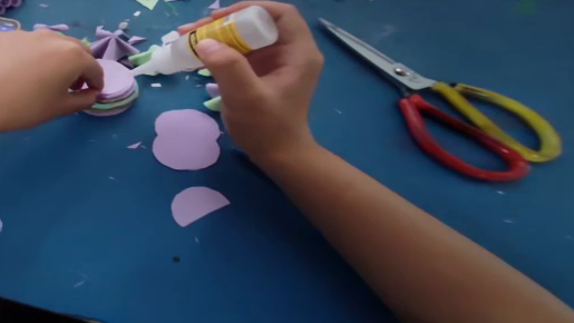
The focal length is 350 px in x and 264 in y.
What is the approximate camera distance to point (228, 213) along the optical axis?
0.28 metres

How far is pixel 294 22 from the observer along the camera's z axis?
8.45 inches

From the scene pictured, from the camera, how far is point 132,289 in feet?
0.73

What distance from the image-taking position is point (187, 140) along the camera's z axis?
0.28 meters

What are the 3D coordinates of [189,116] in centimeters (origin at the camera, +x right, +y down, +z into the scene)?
(-6.9, -4.7, 29.6)

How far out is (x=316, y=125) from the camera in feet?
1.17

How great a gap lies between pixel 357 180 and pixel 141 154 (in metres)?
0.14

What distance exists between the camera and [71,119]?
0.24m

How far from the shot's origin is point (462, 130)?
16.02 inches

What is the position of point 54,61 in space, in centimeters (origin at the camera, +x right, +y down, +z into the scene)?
(-10.7, -6.7, 15.2)

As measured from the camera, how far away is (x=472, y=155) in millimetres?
402

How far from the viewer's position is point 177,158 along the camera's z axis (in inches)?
10.87

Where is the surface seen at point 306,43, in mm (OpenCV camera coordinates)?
(12, -85, 221)

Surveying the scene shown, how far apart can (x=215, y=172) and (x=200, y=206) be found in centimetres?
3.7
